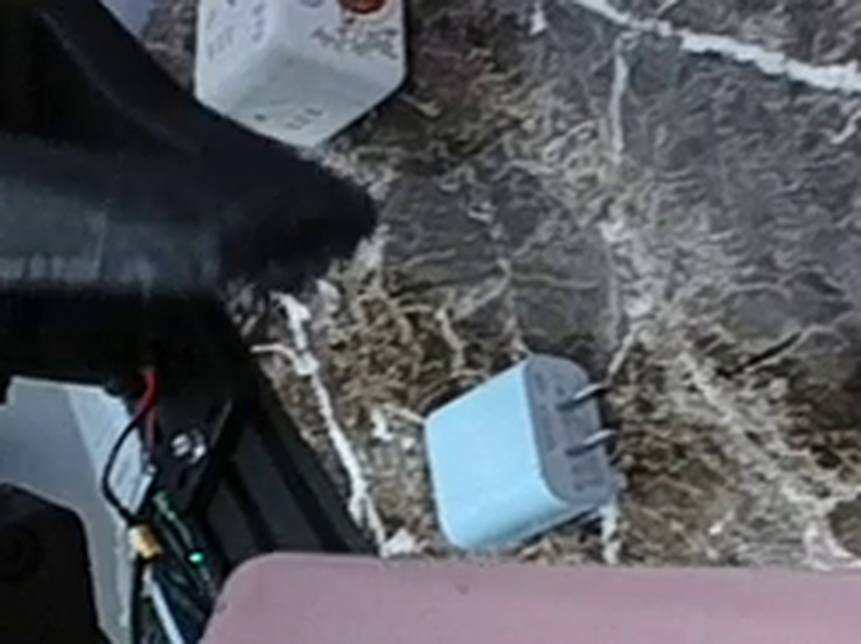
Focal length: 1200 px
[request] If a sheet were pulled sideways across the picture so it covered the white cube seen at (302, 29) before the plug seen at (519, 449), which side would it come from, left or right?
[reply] left
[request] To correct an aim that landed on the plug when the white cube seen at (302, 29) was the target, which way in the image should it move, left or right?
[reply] left
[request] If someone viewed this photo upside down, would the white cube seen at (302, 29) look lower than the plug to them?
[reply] yes
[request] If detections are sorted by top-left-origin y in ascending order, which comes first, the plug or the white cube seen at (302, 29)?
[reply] the white cube
